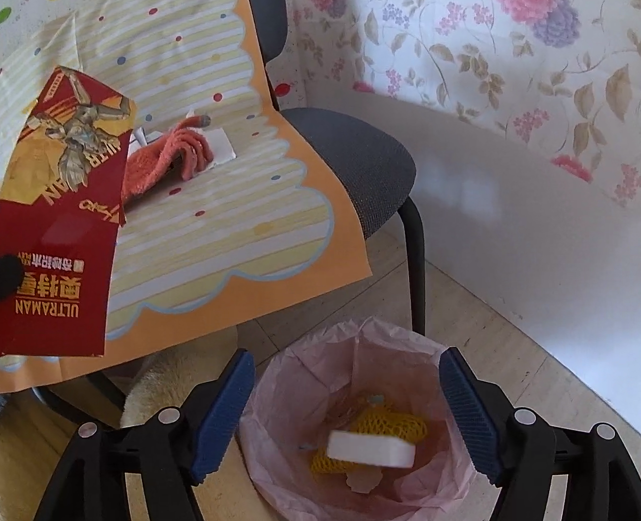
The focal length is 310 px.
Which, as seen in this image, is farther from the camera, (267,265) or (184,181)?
(184,181)

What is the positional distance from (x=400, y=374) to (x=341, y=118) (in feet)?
1.155

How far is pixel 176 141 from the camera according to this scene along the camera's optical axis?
0.297 meters

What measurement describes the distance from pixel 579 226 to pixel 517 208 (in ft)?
0.428

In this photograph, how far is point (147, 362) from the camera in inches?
11.66

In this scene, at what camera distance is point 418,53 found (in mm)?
477

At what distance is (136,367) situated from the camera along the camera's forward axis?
0.950 ft

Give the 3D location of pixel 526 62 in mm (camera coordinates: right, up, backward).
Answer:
(306, 312, -319)

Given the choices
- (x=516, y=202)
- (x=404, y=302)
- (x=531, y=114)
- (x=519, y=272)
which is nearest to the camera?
(x=531, y=114)

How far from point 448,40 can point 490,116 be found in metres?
0.159

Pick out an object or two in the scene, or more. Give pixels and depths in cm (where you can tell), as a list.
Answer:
- flat red Ultraman wrapper (57, 234)
- pink-lined bin (292, 499): 24.7 cm
- white block (372, 449): 34.7 cm

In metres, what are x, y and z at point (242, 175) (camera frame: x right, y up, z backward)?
(-0.082, 0.088, -0.306)

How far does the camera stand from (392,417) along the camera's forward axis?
38.9 cm

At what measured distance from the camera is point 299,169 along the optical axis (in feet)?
0.946

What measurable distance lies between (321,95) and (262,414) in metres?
0.803

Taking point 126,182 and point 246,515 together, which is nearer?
point 246,515

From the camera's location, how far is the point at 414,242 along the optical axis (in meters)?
0.304

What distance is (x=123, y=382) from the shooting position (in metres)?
0.278
